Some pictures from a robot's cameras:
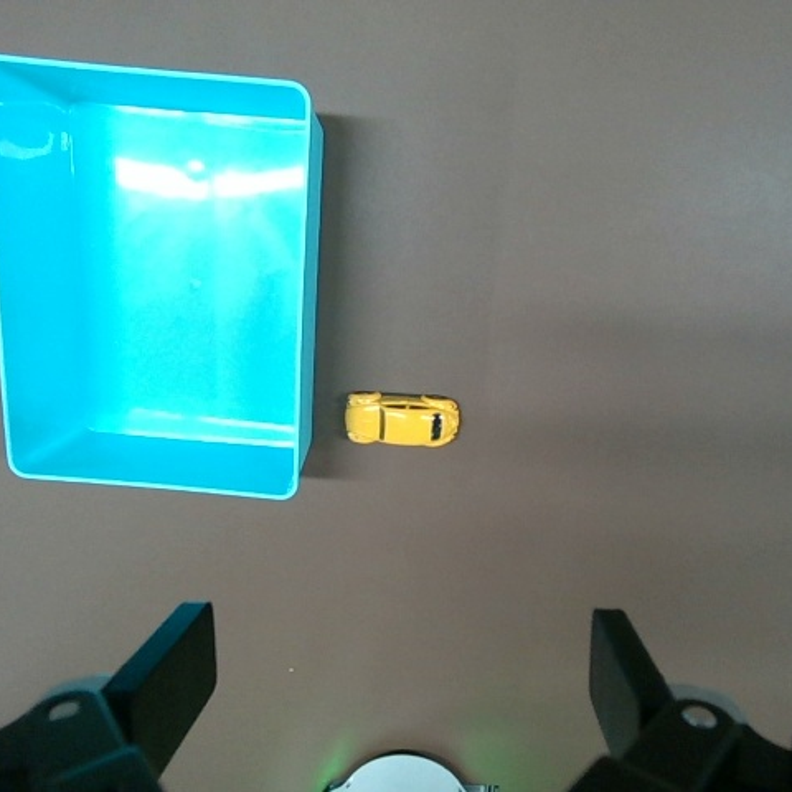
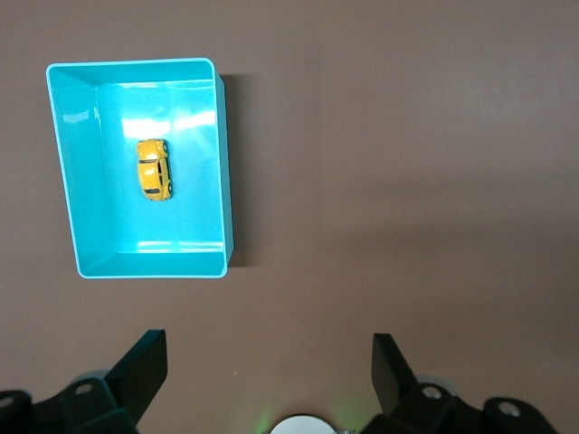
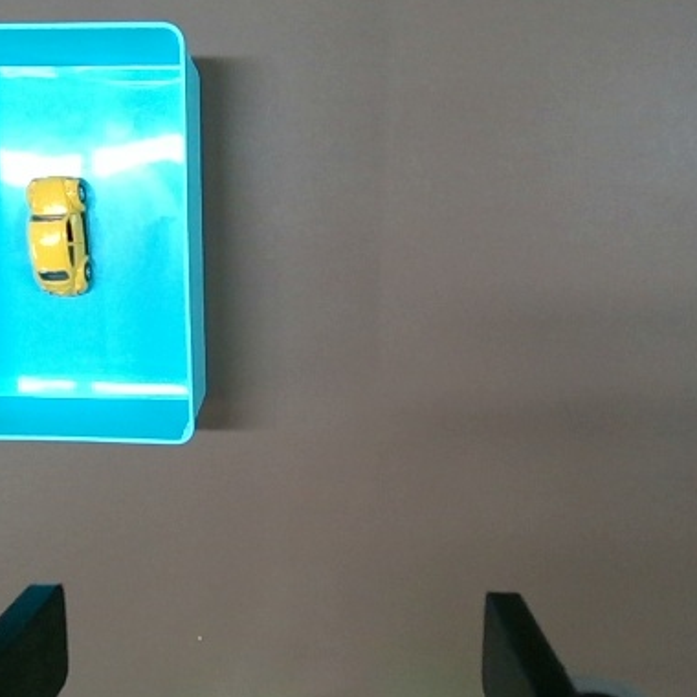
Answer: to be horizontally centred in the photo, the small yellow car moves right.
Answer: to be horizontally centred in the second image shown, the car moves right.
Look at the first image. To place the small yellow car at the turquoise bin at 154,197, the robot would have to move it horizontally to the left in the image.
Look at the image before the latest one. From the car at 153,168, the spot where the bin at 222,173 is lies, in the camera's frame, 123 millimeters to the right, 14 millimeters down and 46 millimeters back.
